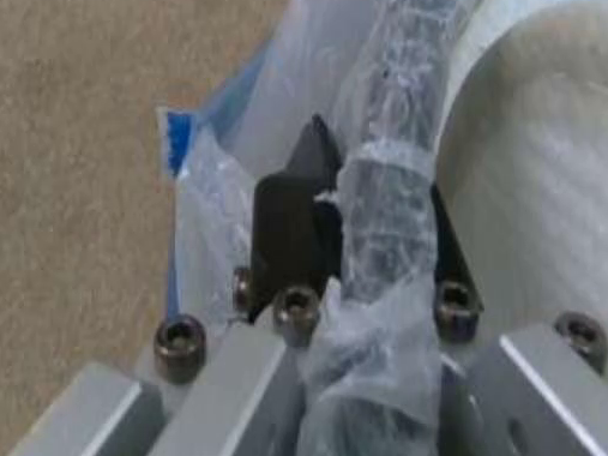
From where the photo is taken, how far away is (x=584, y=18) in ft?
0.449

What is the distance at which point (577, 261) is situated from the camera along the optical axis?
0.140 m

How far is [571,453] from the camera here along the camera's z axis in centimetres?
7.6

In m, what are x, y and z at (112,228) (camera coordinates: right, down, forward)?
(-0.123, 0.000, 0.373)

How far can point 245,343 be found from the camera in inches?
3.52

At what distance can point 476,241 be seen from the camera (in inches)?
6.54

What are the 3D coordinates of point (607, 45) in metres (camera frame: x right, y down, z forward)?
(0.068, -0.031, 0.133)

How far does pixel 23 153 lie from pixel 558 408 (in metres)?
0.370

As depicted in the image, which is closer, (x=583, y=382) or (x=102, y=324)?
(x=583, y=382)

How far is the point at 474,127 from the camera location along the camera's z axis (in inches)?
6.42

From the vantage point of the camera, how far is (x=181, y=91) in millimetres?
402

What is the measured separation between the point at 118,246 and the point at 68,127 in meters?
0.071

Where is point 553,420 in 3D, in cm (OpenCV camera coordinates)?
(3.2, 1.9, 7.9)

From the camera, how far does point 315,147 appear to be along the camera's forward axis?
0.136 metres

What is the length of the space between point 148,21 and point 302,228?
1.102 feet

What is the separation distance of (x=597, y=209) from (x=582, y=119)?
1.6cm

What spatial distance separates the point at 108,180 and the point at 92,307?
0.063 meters

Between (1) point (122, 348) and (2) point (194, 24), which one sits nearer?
(1) point (122, 348)

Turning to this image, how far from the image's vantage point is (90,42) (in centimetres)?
40.0

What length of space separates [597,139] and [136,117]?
317 millimetres

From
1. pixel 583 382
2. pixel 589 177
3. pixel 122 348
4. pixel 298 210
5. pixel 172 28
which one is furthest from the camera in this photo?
pixel 172 28

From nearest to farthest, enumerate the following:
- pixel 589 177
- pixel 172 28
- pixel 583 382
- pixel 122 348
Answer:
pixel 583 382, pixel 589 177, pixel 122 348, pixel 172 28

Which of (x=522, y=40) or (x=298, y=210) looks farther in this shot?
(x=522, y=40)
